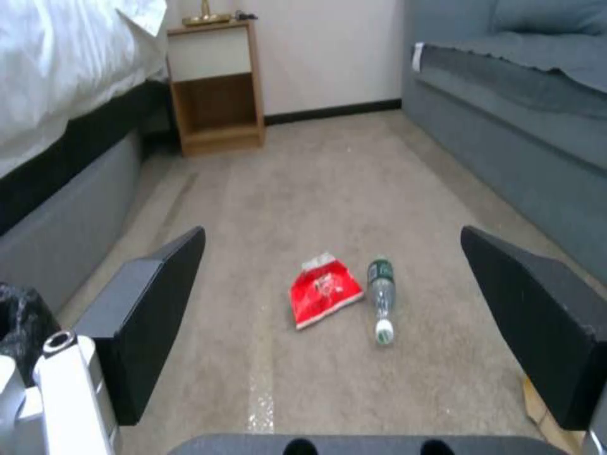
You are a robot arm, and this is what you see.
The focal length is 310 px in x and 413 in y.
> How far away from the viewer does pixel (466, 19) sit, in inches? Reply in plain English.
Pixel (466, 19) sits 61.0 inches from the camera.
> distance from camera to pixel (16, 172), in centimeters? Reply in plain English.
Pixel (16, 172) has a depth from the camera of 65.0 centimeters.
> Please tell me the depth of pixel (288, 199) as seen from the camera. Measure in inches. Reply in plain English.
The distance from the camera to pixel (288, 199) is 43.4 inches.
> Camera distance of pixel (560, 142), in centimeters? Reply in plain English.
In this image, the depth of pixel (560, 142) is roughly 69.6 centimeters.
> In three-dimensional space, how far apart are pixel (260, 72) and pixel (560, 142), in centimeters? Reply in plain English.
The real-world distance between pixel (260, 72) and pixel (560, 142) is approximately 143.6 centimeters.
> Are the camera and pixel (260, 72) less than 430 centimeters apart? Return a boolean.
true
